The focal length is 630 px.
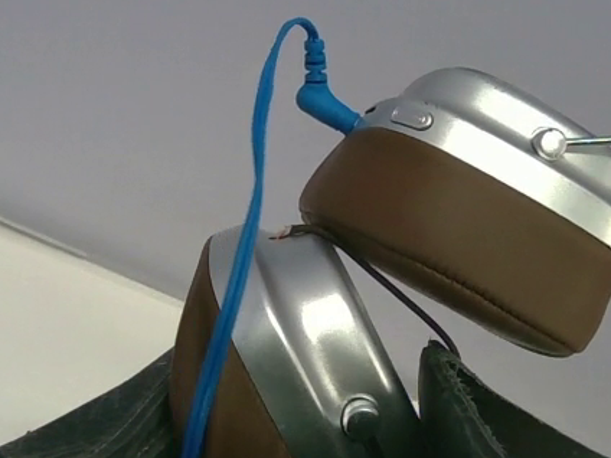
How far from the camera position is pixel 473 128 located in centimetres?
12.5

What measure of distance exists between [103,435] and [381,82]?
0.321 meters

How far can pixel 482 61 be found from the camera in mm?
351

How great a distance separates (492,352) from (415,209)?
1.666ft

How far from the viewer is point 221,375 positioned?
104 mm

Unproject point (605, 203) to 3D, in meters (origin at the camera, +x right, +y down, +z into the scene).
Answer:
(0.063, -0.005, 0.127)

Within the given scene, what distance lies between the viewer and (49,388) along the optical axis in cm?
51.0

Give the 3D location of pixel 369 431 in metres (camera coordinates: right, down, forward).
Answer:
(0.011, 0.035, 0.104)

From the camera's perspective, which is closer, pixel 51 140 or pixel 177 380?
pixel 177 380

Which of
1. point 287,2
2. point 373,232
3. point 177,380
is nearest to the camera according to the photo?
point 177,380

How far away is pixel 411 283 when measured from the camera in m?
0.123

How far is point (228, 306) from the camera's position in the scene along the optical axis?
10.6 centimetres

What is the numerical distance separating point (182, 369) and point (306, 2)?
0.282m

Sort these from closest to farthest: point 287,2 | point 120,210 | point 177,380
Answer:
point 177,380
point 287,2
point 120,210

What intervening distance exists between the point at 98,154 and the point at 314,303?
402 mm

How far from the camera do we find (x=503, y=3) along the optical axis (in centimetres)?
32.6

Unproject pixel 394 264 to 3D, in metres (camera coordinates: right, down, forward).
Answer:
(0.018, 0.007, 0.122)

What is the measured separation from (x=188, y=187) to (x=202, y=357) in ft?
1.279

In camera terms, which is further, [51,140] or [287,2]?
[51,140]

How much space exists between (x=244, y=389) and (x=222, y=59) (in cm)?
31.3

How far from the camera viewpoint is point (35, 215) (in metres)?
0.551

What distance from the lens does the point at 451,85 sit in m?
0.132

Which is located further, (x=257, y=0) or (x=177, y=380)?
(x=257, y=0)
